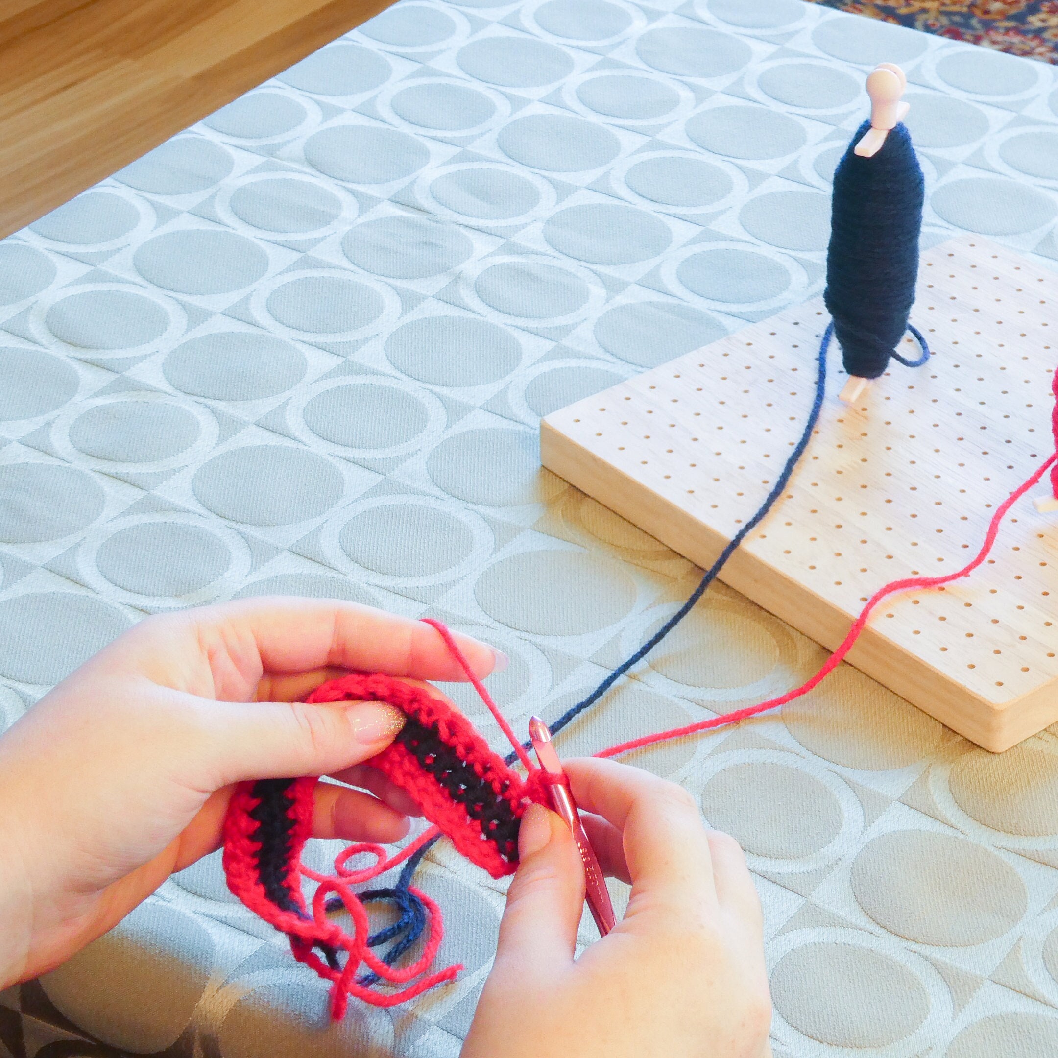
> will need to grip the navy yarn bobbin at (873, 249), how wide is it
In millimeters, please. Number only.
41
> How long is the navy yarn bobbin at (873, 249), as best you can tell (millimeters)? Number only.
117
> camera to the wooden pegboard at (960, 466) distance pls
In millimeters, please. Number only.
1115
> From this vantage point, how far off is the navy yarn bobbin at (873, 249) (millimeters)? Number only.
1107
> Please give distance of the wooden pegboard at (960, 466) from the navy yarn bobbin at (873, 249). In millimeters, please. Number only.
107
